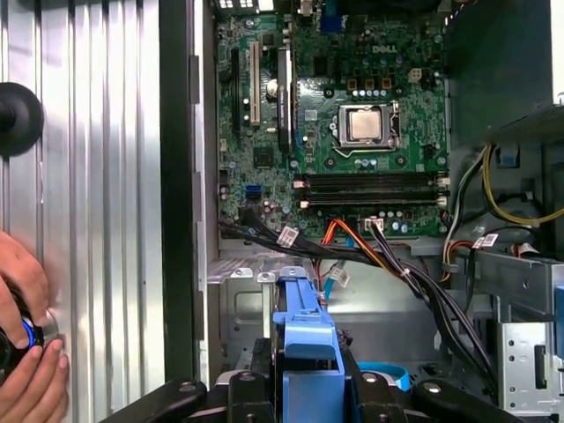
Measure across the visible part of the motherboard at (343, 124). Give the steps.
Real span ≈ 24.3 cm
Endpoints: (218, 126), (445, 124)
Span in pixels = √((445 - 218)² + (126 - 124)²) = 227 px
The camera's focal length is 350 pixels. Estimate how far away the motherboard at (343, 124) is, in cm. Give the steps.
Depth = focal length × real span / span in pixels = 350 × 24.3 / 227 = 37.5 cm
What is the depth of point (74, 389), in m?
0.40
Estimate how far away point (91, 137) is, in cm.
40.0
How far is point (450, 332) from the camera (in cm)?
26.9
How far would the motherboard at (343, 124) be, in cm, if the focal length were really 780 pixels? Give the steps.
Depth = focal length × real span / span in pixels = 780 × 24.3 / 227 = 83.5 cm
